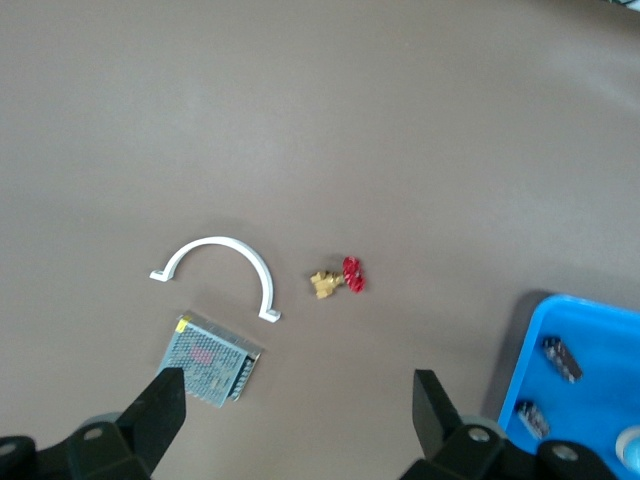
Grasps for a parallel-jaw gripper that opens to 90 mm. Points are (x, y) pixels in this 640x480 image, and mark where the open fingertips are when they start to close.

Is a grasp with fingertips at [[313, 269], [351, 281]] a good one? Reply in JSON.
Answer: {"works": false, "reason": "finger_hits_object"}

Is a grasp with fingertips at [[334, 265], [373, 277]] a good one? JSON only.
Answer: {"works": true}

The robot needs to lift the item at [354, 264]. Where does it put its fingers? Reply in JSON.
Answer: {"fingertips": [[338, 276], [367, 269]]}

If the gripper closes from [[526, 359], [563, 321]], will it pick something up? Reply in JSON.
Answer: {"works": false, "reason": "slips"}

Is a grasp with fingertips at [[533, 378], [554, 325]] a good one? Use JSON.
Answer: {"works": false, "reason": "slips"}

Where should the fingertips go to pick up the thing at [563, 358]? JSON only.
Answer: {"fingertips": [[543, 365], [574, 344]]}

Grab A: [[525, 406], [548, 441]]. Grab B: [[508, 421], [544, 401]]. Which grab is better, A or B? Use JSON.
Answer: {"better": "B", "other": "finger_hits_object"}

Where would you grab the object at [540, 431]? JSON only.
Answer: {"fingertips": [[513, 421], [542, 405]]}

